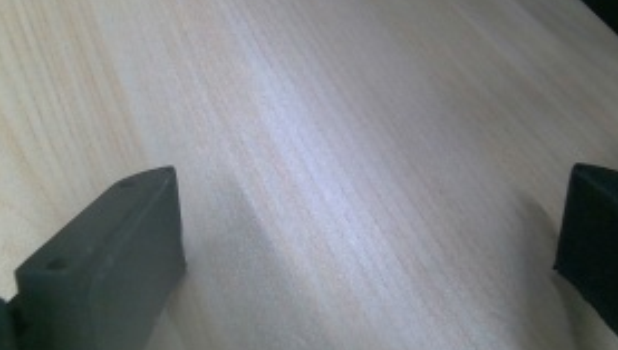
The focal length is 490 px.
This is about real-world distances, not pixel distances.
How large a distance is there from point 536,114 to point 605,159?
0.02m

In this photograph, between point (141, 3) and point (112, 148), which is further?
point (141, 3)

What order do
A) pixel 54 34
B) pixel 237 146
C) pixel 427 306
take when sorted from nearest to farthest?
1. pixel 427 306
2. pixel 237 146
3. pixel 54 34

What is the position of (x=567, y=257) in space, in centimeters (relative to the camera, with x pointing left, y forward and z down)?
(-5.0, 9.1, 1.6)

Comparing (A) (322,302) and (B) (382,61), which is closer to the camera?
(A) (322,302)

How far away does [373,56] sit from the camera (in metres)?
0.13

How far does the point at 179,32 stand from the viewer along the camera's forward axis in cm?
13.6

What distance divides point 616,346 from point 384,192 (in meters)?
0.06

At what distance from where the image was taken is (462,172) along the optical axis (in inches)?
4.36

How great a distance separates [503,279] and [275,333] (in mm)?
48

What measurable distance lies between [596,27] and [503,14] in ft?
0.08

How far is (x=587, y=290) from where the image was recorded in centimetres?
8.3

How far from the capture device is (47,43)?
0.14m

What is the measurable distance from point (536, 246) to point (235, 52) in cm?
8.9

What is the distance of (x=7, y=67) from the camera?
0.13 metres

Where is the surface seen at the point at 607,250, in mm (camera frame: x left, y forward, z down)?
(-47, 74, 12)

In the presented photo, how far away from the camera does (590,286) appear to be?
0.08m

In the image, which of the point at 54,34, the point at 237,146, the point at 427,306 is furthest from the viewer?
the point at 54,34

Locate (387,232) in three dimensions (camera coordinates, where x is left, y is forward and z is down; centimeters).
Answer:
(-1.7, 10.5, 1.3)

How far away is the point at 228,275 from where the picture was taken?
0.10 meters

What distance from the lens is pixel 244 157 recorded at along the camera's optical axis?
11.6 centimetres

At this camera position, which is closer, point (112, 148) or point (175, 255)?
point (175, 255)

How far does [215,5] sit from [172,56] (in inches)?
0.84
